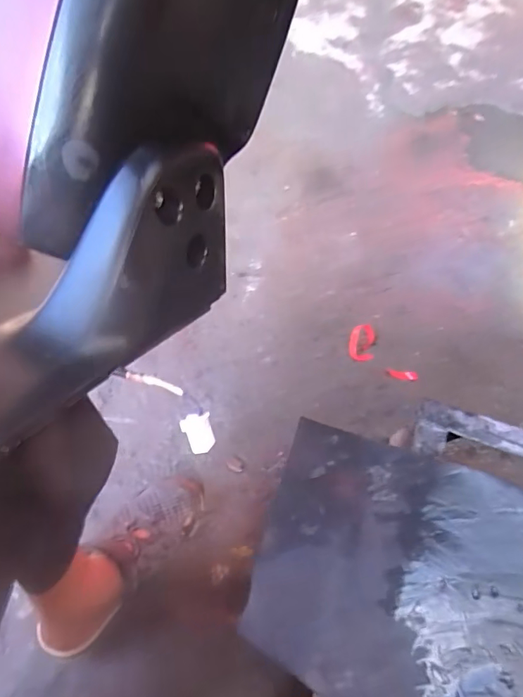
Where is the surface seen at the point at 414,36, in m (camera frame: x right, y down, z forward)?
(0.400, -0.806, 1.299)

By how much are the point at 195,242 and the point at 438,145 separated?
1097 mm

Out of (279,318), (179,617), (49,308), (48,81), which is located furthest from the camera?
(279,318)

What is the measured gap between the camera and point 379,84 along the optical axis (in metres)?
1.22

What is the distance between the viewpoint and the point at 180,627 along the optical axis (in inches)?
25.03

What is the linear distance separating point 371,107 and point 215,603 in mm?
1132

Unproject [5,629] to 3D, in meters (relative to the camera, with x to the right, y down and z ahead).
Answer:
(-0.341, 0.379, 0.638)

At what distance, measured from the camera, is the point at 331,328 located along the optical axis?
89.1cm

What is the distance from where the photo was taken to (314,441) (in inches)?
17.23

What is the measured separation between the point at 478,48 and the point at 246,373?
1090 millimetres

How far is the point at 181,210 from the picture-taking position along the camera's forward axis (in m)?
0.21

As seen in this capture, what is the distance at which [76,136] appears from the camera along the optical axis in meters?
0.19

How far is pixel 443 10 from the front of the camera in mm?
1337

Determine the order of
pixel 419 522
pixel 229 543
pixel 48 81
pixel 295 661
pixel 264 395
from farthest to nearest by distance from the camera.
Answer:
1. pixel 264 395
2. pixel 229 543
3. pixel 419 522
4. pixel 295 661
5. pixel 48 81

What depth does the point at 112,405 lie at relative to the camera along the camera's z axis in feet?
2.71

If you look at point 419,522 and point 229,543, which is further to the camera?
point 229,543

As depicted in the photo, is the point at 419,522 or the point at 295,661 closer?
the point at 295,661

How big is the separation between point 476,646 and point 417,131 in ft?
3.67

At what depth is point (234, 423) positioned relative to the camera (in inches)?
31.47

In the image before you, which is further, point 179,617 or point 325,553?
point 179,617

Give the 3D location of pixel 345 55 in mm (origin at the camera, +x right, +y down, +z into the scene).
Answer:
(221, -751, 1294)

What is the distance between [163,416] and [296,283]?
364 millimetres

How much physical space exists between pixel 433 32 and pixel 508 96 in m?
0.28
